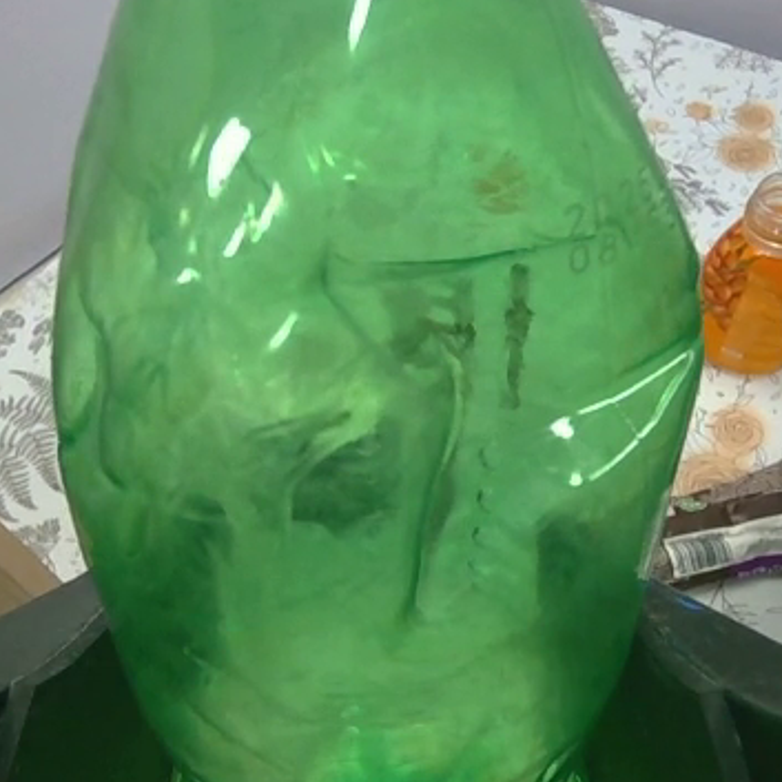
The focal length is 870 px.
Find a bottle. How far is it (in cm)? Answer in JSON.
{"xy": [382, 357], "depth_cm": 6.6}
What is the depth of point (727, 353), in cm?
49.9
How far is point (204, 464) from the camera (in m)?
0.068
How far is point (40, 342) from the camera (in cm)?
58.7
